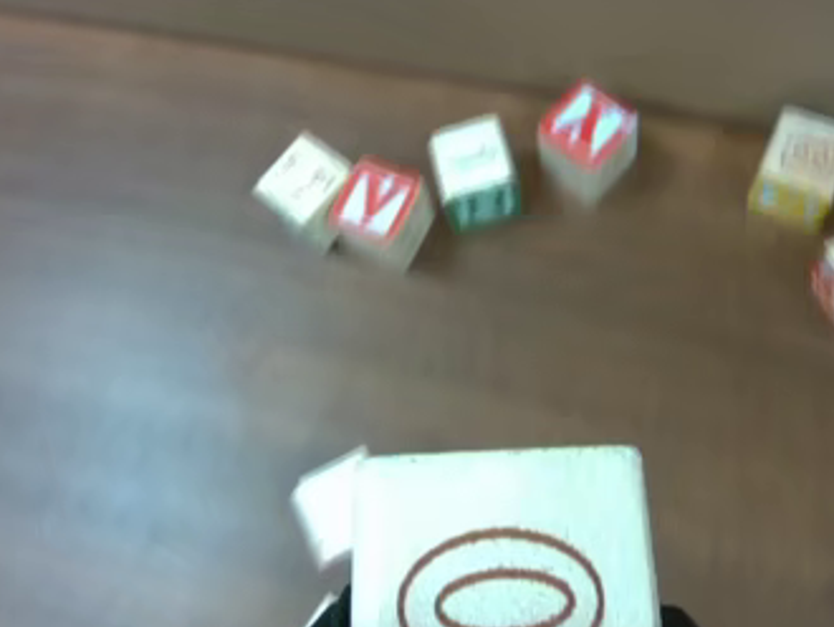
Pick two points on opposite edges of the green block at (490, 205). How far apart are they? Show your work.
Physical span ≈ 2.9 cm
Edge pixels: (451, 217), (519, 198)
Span in pixels = √((519 − 451)² + (217 − 198)²) = 71 px
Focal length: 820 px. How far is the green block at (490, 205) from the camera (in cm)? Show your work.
Depth = focal length × physical span ÷ span in pixels = 820 × 2.9 ÷ 71 = 33.5 cm
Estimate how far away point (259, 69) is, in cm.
39.1
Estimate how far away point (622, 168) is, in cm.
34.7
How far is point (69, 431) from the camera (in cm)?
34.7
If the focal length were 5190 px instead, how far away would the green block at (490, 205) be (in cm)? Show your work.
Depth = focal length × physical span ÷ span in pixels = 5190 × 2.9 ÷ 71 = 212.0 cm
